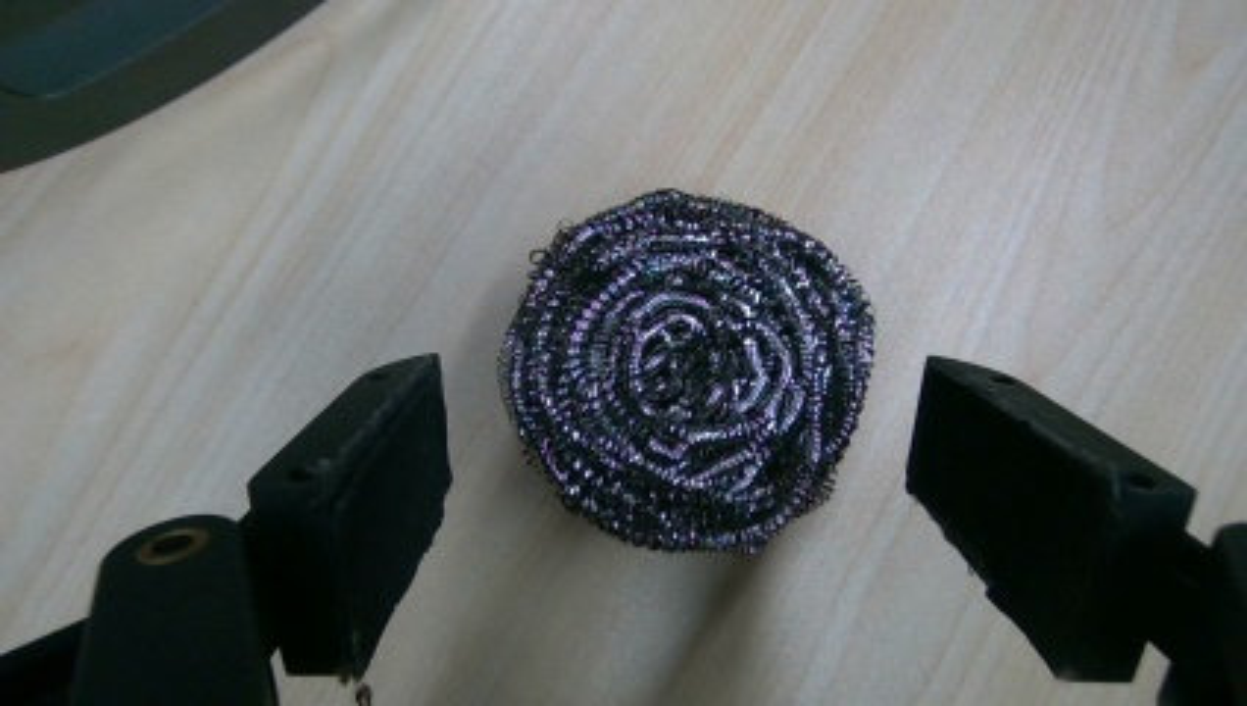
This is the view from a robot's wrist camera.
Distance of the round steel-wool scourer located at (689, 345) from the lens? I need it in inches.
3.6in

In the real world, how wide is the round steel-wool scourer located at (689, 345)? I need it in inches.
2.1in

